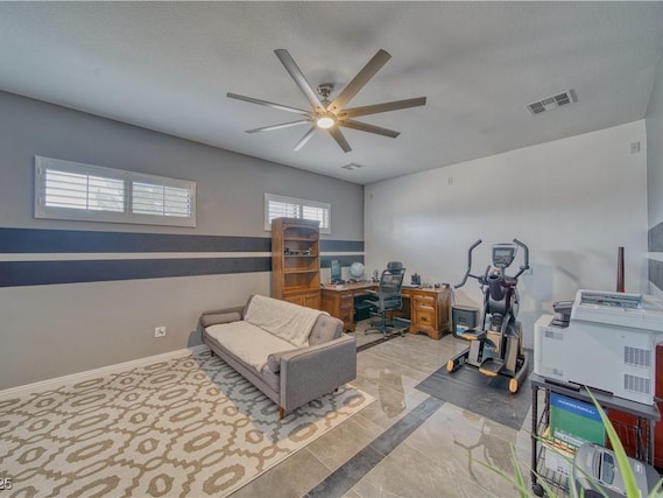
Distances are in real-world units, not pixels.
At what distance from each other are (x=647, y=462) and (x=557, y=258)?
301 cm

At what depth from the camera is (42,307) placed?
9.04ft

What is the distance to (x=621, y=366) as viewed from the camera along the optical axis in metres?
1.62

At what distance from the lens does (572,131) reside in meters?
3.71

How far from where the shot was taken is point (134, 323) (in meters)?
3.29

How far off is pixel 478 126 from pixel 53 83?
4658mm

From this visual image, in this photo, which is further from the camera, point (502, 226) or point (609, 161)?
point (502, 226)

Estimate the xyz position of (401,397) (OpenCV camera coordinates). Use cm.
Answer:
(70, 150, 281)

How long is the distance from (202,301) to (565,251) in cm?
518

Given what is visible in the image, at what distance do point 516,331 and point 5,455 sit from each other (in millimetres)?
4800

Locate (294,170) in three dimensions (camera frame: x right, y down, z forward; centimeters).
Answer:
(-73, -148, 515)

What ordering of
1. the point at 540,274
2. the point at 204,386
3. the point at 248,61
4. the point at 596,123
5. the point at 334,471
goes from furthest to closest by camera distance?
the point at 540,274, the point at 596,123, the point at 204,386, the point at 248,61, the point at 334,471

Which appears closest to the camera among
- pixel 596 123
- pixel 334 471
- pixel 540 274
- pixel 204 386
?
pixel 334 471

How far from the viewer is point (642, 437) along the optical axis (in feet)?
5.81

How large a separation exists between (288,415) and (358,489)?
0.91m

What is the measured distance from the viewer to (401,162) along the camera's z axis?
496 cm

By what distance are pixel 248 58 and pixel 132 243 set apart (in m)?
2.59

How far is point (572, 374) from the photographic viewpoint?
5.78 feet

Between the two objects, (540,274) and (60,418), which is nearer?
(60,418)

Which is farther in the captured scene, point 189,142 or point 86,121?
point 189,142

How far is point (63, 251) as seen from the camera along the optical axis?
2861 millimetres

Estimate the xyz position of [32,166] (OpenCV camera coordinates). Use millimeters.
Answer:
(-3148, -869, 2712)

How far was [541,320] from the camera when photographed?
2037 millimetres
